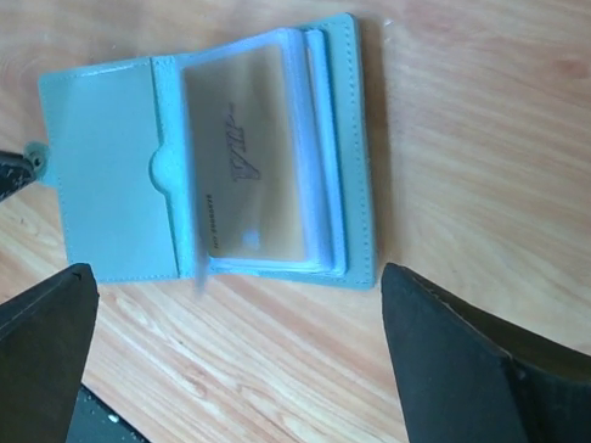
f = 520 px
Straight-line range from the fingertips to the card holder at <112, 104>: 0.13 m.
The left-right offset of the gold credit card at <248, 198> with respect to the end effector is 0.01 m to the right.
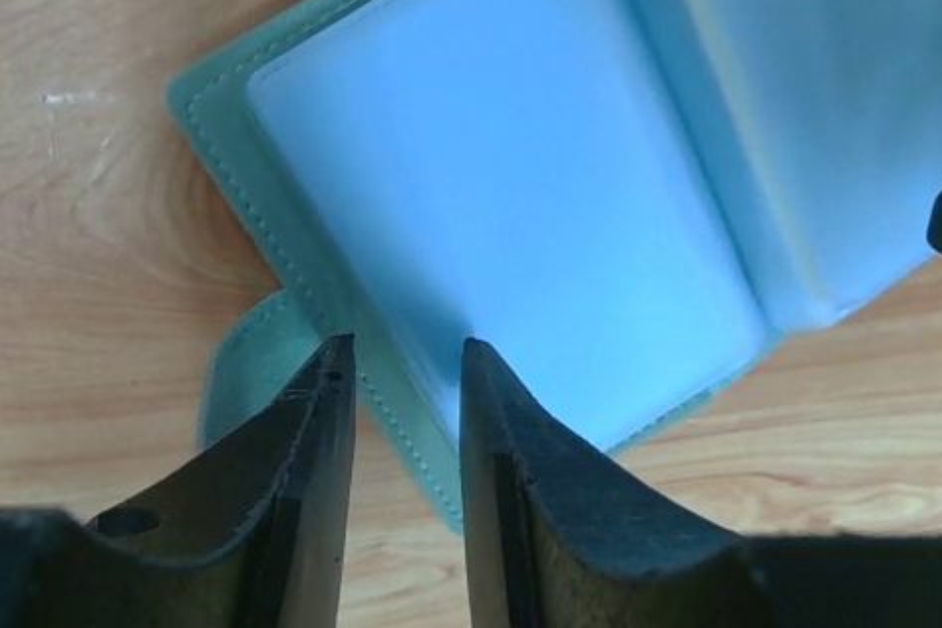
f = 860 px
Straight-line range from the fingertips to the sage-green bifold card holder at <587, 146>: 0.05 m.
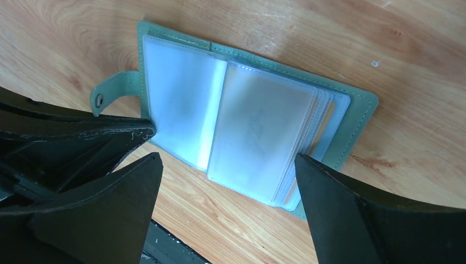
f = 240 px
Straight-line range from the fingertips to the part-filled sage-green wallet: 0.03 m.
